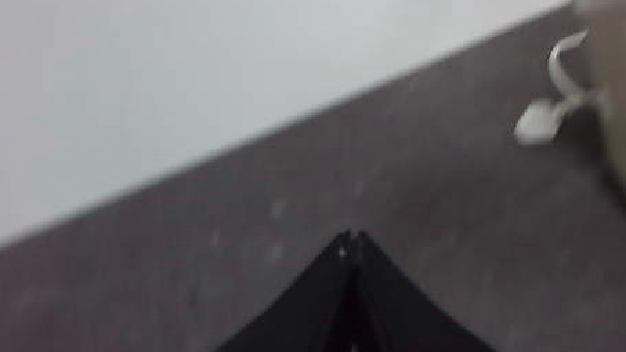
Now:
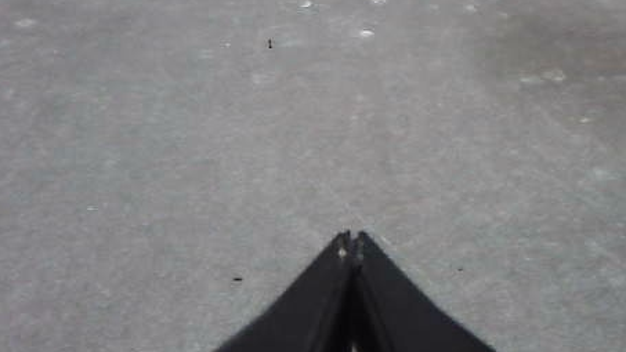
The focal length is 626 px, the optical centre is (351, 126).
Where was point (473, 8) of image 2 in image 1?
[362, 187]
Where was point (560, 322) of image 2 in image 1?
out of view
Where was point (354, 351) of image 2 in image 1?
on the gripper
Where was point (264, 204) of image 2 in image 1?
out of view
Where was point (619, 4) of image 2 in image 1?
[479, 139]
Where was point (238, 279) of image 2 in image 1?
out of view
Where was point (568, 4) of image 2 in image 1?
[438, 154]
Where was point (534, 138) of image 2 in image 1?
hidden
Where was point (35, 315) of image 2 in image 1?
out of view
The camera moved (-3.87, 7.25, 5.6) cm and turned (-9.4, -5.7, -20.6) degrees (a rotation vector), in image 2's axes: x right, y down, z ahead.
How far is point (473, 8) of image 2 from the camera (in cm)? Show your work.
Same point in image 1: (362, 187)
Lens distortion: small
With the camera's turn undone = (362, 187) rotated by (9.4, 5.7, 20.6) degrees = (419, 97)
Shift in y = 97 - 8 = 89 px
Pixels from centre = 97 - 126 = -29 px
Depth = (focal length · move down - pixels from centre · move ahead) / shift = (626 · 7.25 - (-29) · 5.6) / 89 = (4538.5 - (-162.4)) / 89 = 4700.9 / 89 = 52.8 cm
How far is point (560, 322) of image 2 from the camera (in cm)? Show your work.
Same point in image 1: out of view, so can't triangulate
Depth ≈ 25.4 cm
